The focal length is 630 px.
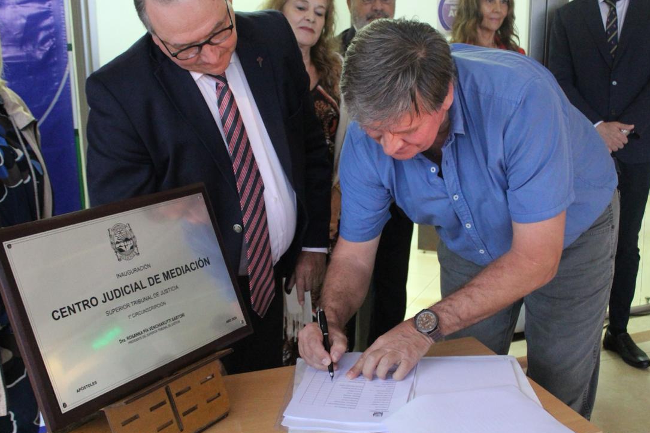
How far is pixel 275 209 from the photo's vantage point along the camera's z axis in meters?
1.66

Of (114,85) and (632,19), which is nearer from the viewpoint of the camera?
(114,85)

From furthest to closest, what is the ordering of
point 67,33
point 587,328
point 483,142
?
point 67,33
point 587,328
point 483,142

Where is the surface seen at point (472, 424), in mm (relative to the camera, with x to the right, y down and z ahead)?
(263, 369, 1114)

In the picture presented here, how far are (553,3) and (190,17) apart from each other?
243 cm

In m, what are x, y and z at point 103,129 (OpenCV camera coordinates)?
(-0.52, -0.21, 1.50)

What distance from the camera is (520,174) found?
1316 millimetres

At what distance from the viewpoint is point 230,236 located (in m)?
1.59

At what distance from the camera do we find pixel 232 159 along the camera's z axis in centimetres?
157

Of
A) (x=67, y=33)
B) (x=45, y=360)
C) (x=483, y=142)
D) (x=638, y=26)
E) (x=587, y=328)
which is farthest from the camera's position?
(x=638, y=26)

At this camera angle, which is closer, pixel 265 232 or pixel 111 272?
pixel 111 272

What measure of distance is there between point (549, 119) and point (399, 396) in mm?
632

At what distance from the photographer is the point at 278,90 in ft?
5.53

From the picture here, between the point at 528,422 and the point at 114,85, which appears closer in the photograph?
the point at 528,422

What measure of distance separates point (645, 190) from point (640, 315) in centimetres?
105

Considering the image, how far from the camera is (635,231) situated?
3.06 m

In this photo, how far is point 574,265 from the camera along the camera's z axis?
5.36 feet

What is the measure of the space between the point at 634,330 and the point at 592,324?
217cm

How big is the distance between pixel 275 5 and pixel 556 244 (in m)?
1.47

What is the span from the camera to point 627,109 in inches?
117

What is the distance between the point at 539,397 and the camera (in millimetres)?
1248

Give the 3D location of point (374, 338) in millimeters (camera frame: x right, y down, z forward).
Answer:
(223, 549, 2827)

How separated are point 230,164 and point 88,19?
4.32 feet
